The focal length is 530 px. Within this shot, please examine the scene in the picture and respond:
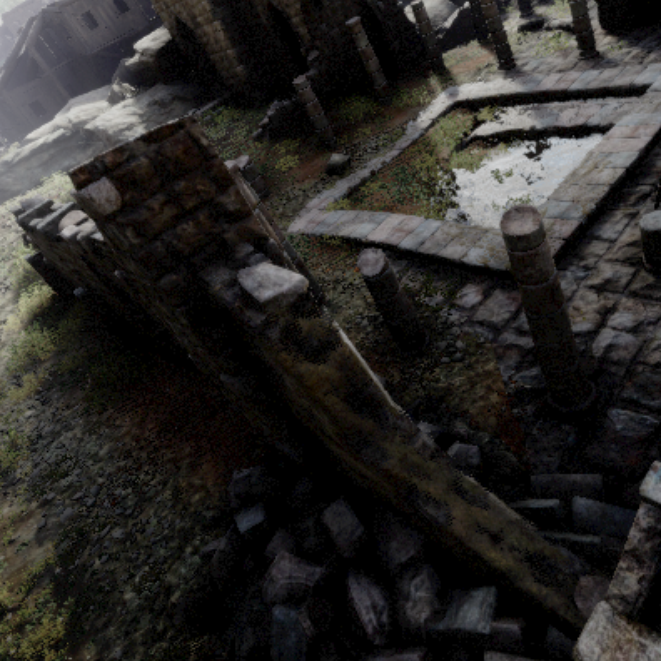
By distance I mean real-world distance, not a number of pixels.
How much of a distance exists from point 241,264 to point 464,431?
408 centimetres

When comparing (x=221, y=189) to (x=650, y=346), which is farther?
(x=650, y=346)

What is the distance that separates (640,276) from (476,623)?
6816mm

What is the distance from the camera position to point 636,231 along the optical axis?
9848 mm

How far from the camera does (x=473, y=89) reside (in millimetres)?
19027

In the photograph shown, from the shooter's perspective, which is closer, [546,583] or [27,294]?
[546,583]

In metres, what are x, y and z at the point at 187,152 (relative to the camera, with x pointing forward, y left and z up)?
(5.49, 1.38, 1.78)

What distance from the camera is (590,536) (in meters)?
5.56

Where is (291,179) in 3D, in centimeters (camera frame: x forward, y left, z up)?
(1947, 130, 550)

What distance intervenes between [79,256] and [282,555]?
6.81m

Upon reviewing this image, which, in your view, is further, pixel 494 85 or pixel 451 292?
pixel 494 85

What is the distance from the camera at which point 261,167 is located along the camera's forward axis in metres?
20.6

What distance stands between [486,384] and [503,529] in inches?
139

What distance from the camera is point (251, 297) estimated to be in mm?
5441

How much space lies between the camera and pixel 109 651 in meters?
8.04

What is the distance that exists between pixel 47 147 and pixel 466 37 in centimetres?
2210

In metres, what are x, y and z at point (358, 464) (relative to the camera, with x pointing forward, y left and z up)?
(6.24, -0.36, -1.54)

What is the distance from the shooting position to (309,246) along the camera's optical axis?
15672mm

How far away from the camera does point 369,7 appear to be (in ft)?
74.0

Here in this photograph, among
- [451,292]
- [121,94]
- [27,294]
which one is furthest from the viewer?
[121,94]

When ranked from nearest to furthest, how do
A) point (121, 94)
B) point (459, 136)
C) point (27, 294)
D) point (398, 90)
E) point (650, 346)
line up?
point (650, 346)
point (459, 136)
point (27, 294)
point (398, 90)
point (121, 94)

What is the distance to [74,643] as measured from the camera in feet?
27.3

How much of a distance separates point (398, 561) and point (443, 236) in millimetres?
8073
